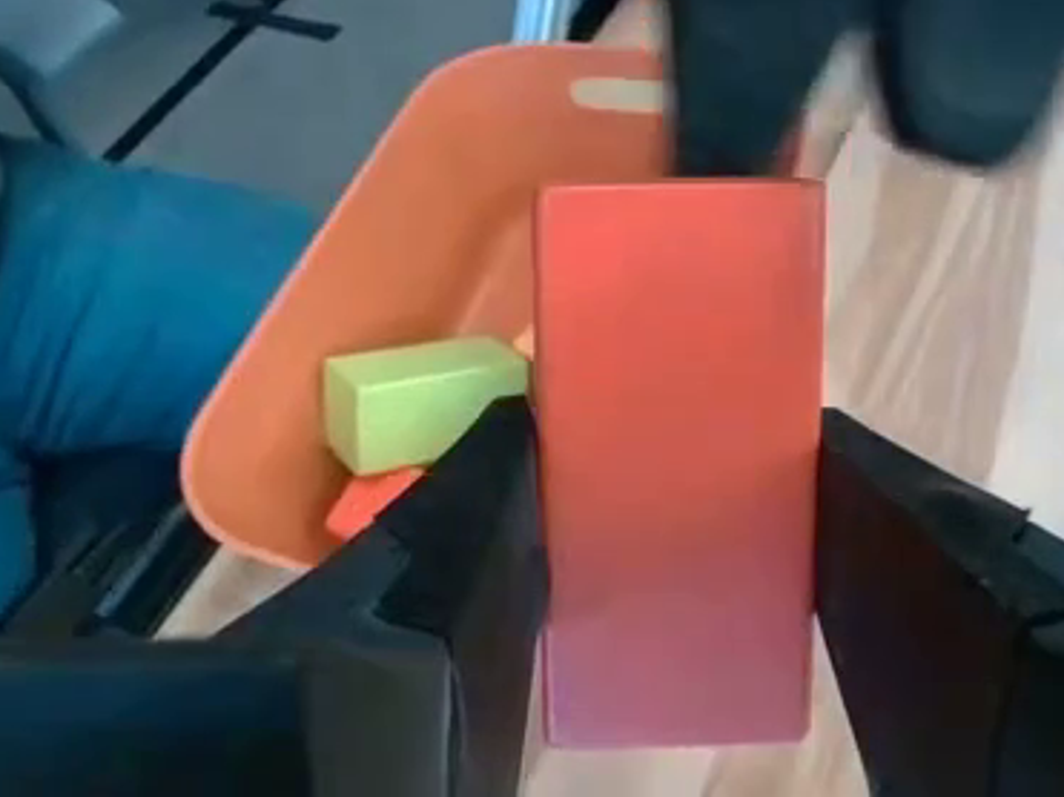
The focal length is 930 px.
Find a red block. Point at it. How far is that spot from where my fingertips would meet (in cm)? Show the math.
Where the fingertips would meet: pixel (675, 444), depth ≈ 10.9 cm
Red block: pixel (678, 454), depth ≈ 9.4 cm
Ahead = object depth - fingertip depth = 9.4 - 10.9 = -1.5 cm
Right of the fingertips ≈ -0.1 cm
Down from the fingertips ≈ -0.1 cm
Total distance = √(ahead² + right² + down²) = √((-1.5)² + (-0.1)² + (-0.1)²) = 1.5 cm
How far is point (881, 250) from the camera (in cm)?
35.1
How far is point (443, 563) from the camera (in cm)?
6.8
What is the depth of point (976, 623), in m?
0.063
